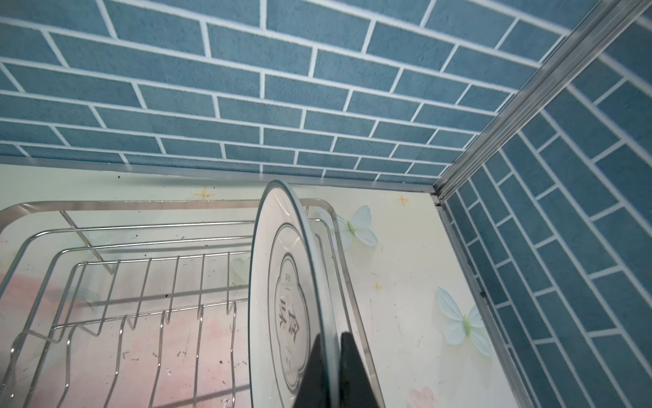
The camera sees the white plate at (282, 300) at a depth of 160 mm.
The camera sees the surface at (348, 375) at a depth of 70 mm.
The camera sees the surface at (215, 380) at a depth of 259 mm.
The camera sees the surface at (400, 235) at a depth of 439 mm.
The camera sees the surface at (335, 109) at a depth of 364 mm.
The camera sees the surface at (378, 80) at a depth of 336 mm.
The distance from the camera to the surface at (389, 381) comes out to 306 mm.
